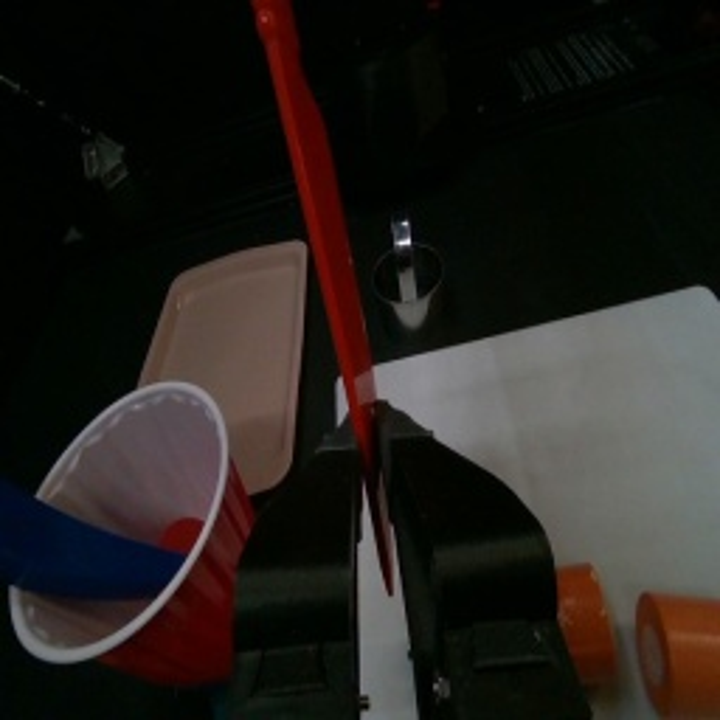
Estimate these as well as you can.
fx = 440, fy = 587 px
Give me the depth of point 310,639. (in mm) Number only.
70
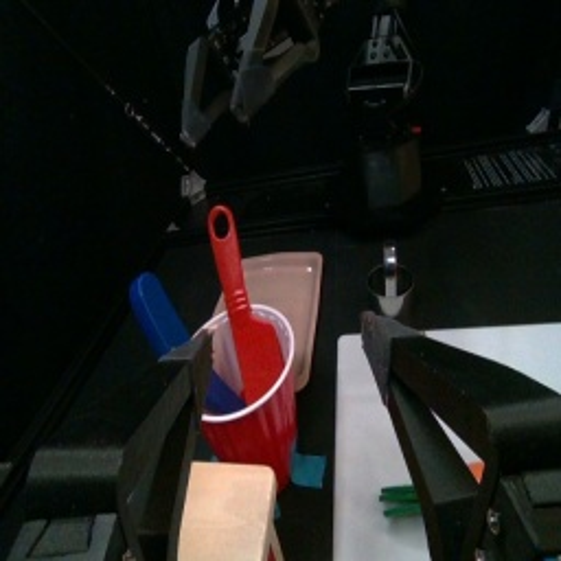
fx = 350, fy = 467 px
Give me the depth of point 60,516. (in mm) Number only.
68
